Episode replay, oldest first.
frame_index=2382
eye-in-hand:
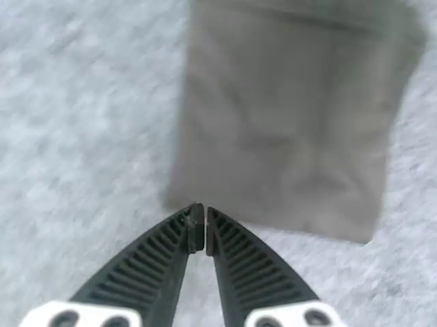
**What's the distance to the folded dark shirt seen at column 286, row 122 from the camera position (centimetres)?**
20.9 centimetres

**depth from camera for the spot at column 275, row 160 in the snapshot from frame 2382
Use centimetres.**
21.8 centimetres

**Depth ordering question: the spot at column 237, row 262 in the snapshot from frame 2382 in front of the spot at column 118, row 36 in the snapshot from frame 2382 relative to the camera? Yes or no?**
Yes

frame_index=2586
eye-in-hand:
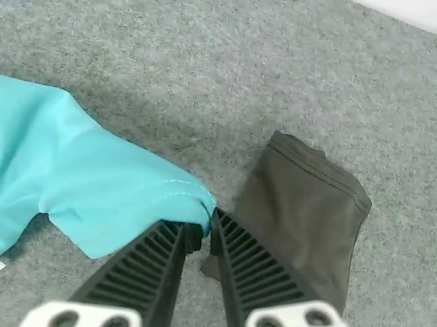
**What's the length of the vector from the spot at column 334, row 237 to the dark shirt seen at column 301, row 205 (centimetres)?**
5.1 centimetres

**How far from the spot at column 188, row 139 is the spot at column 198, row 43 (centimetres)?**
11.5 centimetres

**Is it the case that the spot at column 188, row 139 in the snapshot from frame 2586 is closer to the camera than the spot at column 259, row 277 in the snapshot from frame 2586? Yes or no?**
No

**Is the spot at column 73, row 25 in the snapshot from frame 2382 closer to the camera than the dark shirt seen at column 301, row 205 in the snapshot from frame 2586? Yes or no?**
Yes

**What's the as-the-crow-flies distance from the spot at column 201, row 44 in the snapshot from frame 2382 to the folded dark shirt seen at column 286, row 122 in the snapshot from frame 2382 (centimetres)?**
7.7 centimetres

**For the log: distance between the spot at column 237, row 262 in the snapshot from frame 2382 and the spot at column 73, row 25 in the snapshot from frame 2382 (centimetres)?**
18.4 centimetres

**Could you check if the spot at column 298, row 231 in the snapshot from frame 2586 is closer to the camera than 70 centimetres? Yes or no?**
Yes

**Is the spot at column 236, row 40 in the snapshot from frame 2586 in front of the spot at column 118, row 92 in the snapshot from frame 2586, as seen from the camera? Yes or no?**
No

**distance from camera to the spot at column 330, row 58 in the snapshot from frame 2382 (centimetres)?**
19.1 centimetres

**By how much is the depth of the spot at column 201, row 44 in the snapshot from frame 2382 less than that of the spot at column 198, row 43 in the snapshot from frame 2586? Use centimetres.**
15.1 centimetres

